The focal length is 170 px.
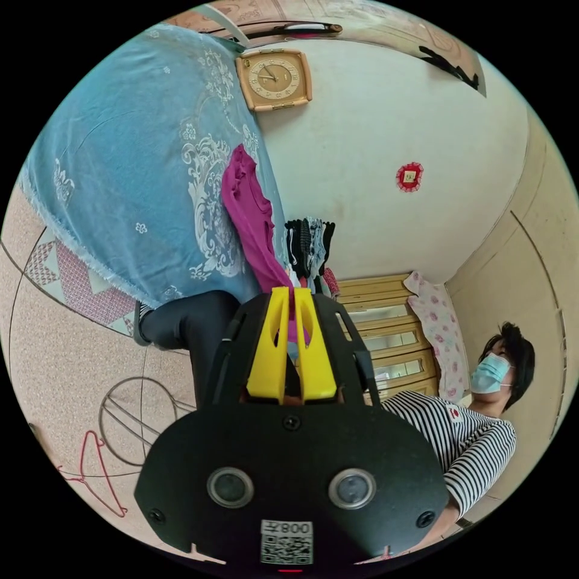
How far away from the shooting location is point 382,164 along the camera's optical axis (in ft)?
4.36

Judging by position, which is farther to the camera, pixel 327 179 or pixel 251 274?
pixel 327 179

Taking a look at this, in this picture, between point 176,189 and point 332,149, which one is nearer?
point 176,189

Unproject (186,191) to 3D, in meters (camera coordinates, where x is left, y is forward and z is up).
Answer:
(0.276, 0.344, 0.269)

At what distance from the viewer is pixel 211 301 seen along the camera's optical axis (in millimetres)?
546

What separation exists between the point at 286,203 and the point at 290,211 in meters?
0.13

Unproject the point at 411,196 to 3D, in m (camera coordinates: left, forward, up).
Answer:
(-1.544, 1.624, 1.243)

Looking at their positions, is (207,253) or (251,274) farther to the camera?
(251,274)

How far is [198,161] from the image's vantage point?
38.5cm

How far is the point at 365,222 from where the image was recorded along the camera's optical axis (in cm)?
209.8

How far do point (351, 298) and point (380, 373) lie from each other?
1476 millimetres

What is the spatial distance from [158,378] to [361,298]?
126.46 inches

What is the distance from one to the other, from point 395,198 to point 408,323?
87.50 inches

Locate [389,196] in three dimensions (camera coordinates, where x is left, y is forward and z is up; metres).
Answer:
(-1.221, 1.675, 1.207)

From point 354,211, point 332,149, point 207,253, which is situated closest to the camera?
point 207,253

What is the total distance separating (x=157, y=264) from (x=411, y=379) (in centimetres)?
349.5

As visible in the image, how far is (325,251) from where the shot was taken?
1.72m

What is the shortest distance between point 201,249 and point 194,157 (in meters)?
0.30

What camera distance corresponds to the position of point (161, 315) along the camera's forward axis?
58.4 cm

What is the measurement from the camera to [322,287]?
2590 mm

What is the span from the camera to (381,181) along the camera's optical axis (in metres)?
1.52

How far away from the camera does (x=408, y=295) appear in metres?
2.88

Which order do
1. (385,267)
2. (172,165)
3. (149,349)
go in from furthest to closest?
1. (385,267)
2. (149,349)
3. (172,165)
